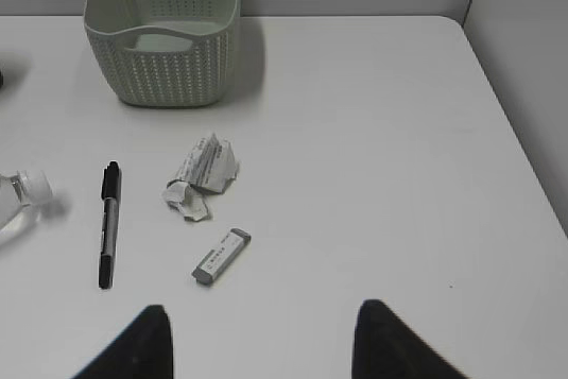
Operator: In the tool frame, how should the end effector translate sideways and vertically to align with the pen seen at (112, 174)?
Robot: 134 mm to the left, then 74 mm down
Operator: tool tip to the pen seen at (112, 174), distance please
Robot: roughly 393 mm
